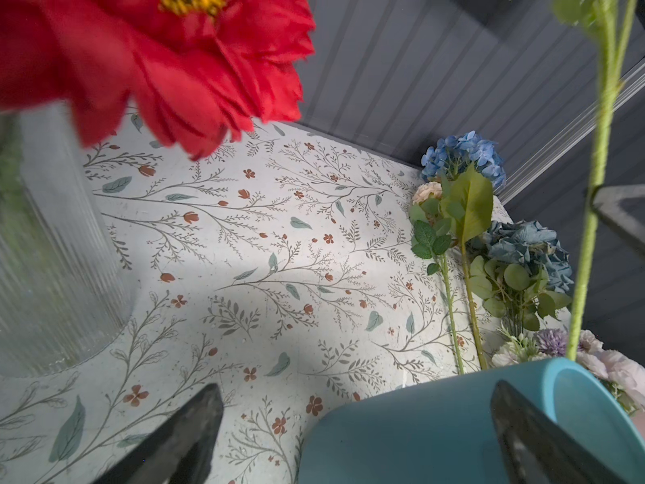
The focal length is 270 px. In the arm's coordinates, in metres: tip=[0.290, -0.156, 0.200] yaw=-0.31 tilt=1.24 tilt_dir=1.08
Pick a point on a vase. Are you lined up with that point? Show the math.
Vase: pixel (50, 284)
Going straight down, the gripper lands at: (245, 460)
Error right in the image ≈ -0.134 m
Error up in the image ≈ 0.057 m
Image right, in the arm's axes = (cos(yaw), sin(yaw)) = (cos(-0.31), sin(-0.31)) = (0.952, -0.305)
Image up, in the arm's axes = (-sin(yaw), cos(yaw)) = (0.305, 0.952)
Move = error right × image right + error up × image up = -0.134 × (0.952, -0.305) + 0.057 × (0.305, 0.952) = (-0.110, 0.095) m
New position = tip + move = (0.290, -0.156) + (-0.110, 0.095) = (0.180, -0.061) m
Length of the move = √((-0.110)² + 0.095²) = 0.145 m
Lined up (within 0.02 m)? 0.145 ≥ 0.02, so no
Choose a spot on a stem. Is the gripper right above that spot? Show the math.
Stem: pixel (442, 257)
Going straight down, the gripper lands at: (245, 460)
Error right in the image ≈ 0.266 m
Error up in the image ≈ 0.277 m
Image right, in the arm's axes = (cos(yaw), sin(yaw)) = (cos(-0.31), sin(-0.31)) = (0.952, -0.305)
Image up, in the arm's axes = (-sin(yaw), cos(yaw)) = (0.305, 0.952)
Move = error right × image right + error up × image up = 0.266 × (0.952, -0.305) + 0.277 × (0.305, 0.952) = (0.338, 0.183) m
New position = tip + move = (0.290, -0.156) + (0.338, 0.183) = (0.628, 0.027) m
Length of the move = √(0.338² + 0.183²) = 0.384 m
Lined up (within 0.02 m)? 0.384 ≥ 0.02, so no
